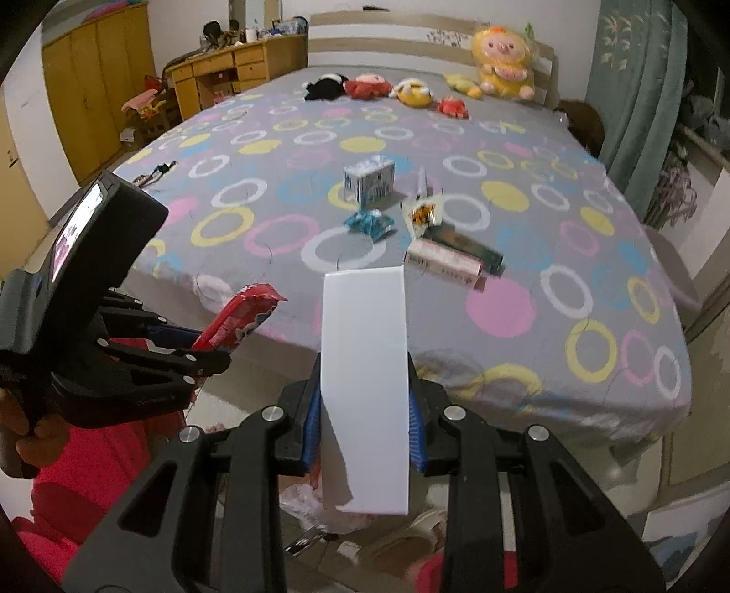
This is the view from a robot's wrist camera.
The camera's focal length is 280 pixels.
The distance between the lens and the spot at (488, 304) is 33 cm.
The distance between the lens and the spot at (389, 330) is 10 cm.
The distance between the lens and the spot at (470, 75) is 138 cm.
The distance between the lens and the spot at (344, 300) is 10 cm.
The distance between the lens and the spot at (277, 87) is 117 cm.
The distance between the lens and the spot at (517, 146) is 71 cm.
